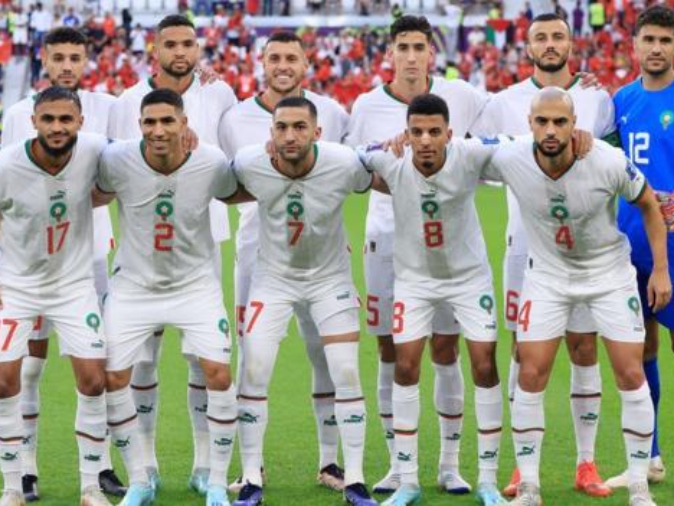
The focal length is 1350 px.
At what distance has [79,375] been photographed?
743 centimetres

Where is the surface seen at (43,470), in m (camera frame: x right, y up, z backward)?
(-1.83, -1.36, -8.43)

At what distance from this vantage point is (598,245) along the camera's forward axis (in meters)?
7.52

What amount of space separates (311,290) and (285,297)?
0.51ft

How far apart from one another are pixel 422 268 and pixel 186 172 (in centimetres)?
146

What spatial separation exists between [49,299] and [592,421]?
10.7ft

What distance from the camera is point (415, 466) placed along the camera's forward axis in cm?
769

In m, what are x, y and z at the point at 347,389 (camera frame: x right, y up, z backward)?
(0.06, -0.78, -7.70)

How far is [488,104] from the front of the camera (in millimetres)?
8336

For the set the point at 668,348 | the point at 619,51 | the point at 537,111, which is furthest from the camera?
the point at 619,51

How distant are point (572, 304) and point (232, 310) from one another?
782 cm

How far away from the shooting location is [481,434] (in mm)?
7734

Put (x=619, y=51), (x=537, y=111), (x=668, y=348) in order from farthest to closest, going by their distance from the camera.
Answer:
(x=619, y=51), (x=668, y=348), (x=537, y=111)

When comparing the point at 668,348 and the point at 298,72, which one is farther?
the point at 668,348

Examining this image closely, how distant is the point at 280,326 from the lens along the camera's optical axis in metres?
7.79

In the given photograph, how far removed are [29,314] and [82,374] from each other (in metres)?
0.46

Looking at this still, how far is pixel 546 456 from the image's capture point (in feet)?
28.4

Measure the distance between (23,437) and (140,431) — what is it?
687 millimetres

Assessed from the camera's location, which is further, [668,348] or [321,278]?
[668,348]

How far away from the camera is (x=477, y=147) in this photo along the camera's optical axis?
7617mm

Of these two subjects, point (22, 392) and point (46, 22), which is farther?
point (46, 22)

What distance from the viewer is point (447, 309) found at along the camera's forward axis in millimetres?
7914

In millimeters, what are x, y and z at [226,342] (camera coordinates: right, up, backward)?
(-624, -506, -7625)
